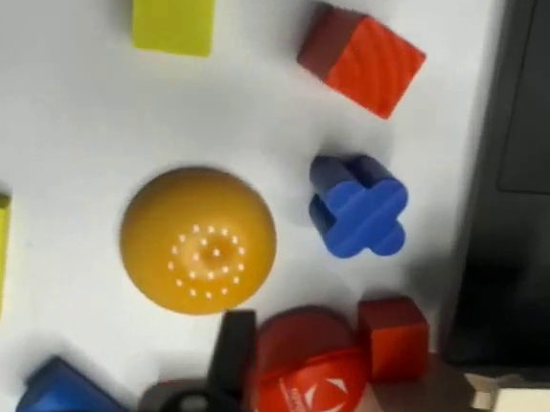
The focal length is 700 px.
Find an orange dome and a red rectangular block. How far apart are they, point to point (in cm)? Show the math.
Orange dome: pixel (196, 239), depth ≈ 31.0 cm
Red rectangular block: pixel (393, 325), depth ≈ 33.7 cm
Difference in the image plane ≈ 9.9 cm
Depth difference = 33.7 − 31.0 = 2.7 cm
Straight-line distance = √(difference in the image plane² + depth difference²) = √(9.9² + 2.7²) = 10.3 cm
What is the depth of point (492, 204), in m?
0.344
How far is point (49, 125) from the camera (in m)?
0.298
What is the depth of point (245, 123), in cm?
31.4
